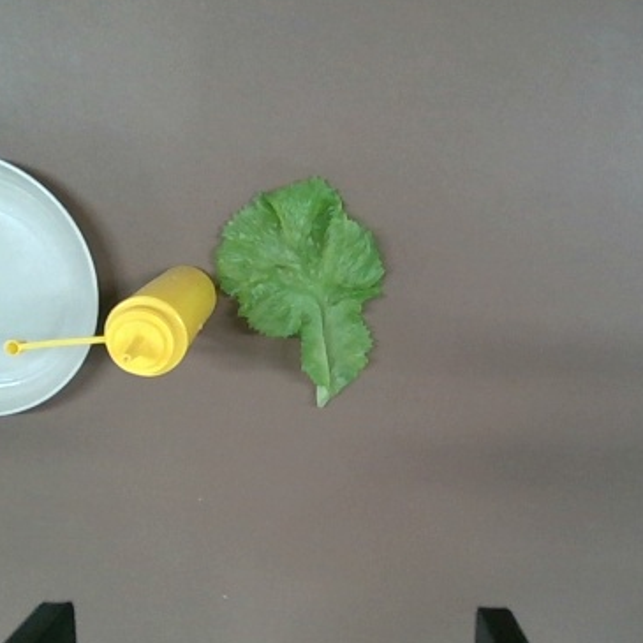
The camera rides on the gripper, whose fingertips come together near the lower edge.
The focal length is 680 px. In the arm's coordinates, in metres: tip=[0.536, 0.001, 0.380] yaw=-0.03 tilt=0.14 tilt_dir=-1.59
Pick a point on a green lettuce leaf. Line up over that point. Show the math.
Green lettuce leaf: at (305, 275)
Going straight down, the gripper lands at: (306, 332)
Gap right in the picture ~ 0.001 m
Gap up in the picture ~ 0.042 m
Picture right, in the arm's axes = (cos(yaw), sin(yaw)) = (cos(-0.03), sin(-0.03)) = (1.000, -0.030)
Picture up, in the arm's axes = (-sin(yaw), cos(yaw)) = (0.030, 1.000)
Move = gap right * picture right + gap up * picture up = 0.001 * (1.000, -0.030) + 0.042 * (0.030, 1.000) = (0.002, 0.042) m
New position = tip + move = (0.536, 0.001) + (0.002, 0.042) = (0.538, 0.043) m
Length of the move = sqrt(0.002**2 + 0.042**2) = 0.042 m
Lined up already (within 0.02 m)? 0.042 >= 0.02, so no
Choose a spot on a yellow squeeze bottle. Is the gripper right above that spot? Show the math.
Yellow squeeze bottle: at (161, 321)
Going straight down, the gripper lands at: (306, 332)
Gap right in the picture ~ -0.078 m
Gap up in the picture ~ 0.033 m
Picture right, in the arm's axes = (cos(yaw), sin(yaw)) = (cos(-0.03), sin(-0.03)) = (1.000, -0.030)
Picture up, in the arm's axes = (-sin(yaw), cos(yaw)) = (0.030, 1.000)
Move = gap right * picture right + gap up * picture up = -0.078 * (1.000, -0.030) + 0.033 * (0.030, 1.000) = (-0.077, 0.035) m
New position = tip + move = (0.536, 0.001) + (-0.077, 0.035) = (0.459, 0.036) m
Length of the move = sqrt((-0.077)**2 + 0.035**2) = 0.085 m
Lined up (within 0.02 m)? 0.085 >= 0.02, so no
